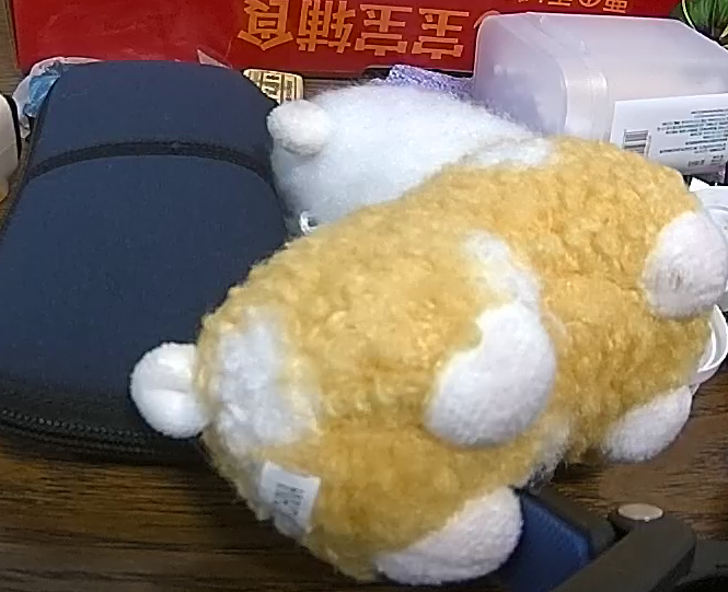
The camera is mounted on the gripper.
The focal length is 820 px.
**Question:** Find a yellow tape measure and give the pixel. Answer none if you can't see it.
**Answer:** none

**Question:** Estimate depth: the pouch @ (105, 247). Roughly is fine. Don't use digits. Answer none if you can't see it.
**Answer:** one hundred sixty-five millimetres

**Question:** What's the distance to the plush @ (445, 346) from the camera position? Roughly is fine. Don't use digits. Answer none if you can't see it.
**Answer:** one hundred five millimetres

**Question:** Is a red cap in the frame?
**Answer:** no

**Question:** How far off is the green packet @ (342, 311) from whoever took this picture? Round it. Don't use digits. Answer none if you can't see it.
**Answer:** none

